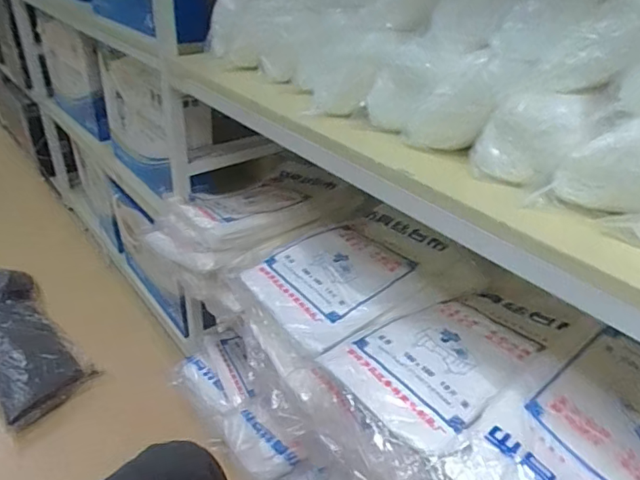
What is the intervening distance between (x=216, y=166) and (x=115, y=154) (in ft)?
1.682

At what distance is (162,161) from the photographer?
3.729ft

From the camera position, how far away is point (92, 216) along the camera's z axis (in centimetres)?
185.4

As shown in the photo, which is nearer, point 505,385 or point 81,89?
point 505,385

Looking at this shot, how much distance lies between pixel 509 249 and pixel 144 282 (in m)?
1.284

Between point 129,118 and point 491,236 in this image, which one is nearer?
point 491,236

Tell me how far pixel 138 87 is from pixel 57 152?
3.408ft

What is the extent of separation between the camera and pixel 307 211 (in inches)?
37.35

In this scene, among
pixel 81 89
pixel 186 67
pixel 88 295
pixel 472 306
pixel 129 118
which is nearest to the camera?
pixel 472 306

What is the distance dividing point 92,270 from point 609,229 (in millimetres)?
1660

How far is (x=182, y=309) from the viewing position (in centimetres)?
138.5

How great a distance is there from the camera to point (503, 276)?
76.8 cm

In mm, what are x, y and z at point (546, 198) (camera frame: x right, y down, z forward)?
(207, -37, 464)

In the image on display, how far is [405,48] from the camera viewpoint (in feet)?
1.828

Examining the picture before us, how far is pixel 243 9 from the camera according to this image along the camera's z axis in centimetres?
75.9

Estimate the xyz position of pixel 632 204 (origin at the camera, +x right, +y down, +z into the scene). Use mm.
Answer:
(252, -29, 411)

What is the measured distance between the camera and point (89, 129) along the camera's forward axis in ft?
5.076

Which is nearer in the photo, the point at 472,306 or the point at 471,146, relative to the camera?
the point at 471,146

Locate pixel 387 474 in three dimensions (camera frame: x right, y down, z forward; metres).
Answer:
(0.076, 0.263, 0.568)

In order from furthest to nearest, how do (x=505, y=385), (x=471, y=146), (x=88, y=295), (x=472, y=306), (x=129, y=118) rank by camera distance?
(x=88, y=295), (x=129, y=118), (x=472, y=306), (x=505, y=385), (x=471, y=146)

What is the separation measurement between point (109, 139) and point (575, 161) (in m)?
1.340

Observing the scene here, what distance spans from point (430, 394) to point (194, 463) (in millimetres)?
295

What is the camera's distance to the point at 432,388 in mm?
606
